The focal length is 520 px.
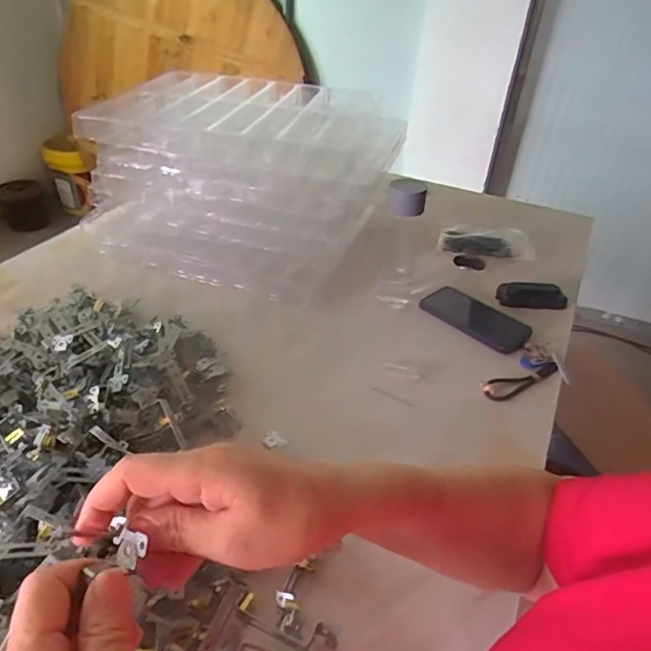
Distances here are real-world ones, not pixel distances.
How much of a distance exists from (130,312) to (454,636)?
60.4 centimetres

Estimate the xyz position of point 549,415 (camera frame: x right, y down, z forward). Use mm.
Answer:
(289, 117, 673)

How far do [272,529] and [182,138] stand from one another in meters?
0.647

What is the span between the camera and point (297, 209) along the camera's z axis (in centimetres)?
78.7

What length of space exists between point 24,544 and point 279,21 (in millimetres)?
2133

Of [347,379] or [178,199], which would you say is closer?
[347,379]

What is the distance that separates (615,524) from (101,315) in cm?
69.9

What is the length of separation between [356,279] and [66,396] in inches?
18.25

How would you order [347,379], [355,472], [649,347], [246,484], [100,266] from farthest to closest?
1. [649,347]
2. [100,266]
3. [347,379]
4. [355,472]
5. [246,484]

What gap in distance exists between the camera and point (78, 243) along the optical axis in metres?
0.909

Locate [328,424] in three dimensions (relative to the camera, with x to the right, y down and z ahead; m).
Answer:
(0.005, 0.132, 0.689)

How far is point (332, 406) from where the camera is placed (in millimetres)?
697

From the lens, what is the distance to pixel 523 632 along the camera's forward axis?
0.950 feet

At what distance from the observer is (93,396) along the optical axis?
577mm

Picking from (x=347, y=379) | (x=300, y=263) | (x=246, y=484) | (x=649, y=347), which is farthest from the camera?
(x=649, y=347)

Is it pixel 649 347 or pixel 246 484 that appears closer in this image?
pixel 246 484

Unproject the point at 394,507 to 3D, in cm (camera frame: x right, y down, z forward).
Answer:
(4.3, 11.4, 32.5)

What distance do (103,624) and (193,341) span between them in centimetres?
50.0

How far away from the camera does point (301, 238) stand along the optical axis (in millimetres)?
802

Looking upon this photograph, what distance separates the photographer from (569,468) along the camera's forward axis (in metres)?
1.061

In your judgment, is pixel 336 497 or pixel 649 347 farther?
pixel 649 347

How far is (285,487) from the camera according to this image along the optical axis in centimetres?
28.8

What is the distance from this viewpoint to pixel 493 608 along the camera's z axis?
1.480 feet
